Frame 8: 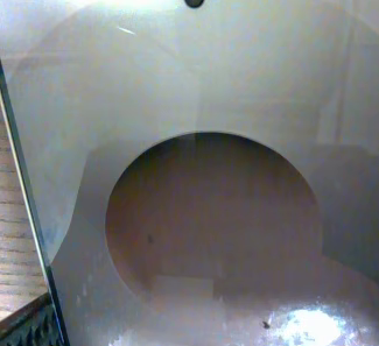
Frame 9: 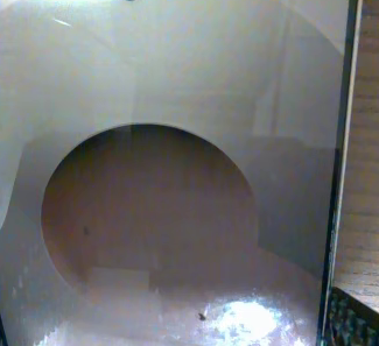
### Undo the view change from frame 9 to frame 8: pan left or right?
Right.

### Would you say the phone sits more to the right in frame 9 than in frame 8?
No.

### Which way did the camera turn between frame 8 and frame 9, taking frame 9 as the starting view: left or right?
Left.

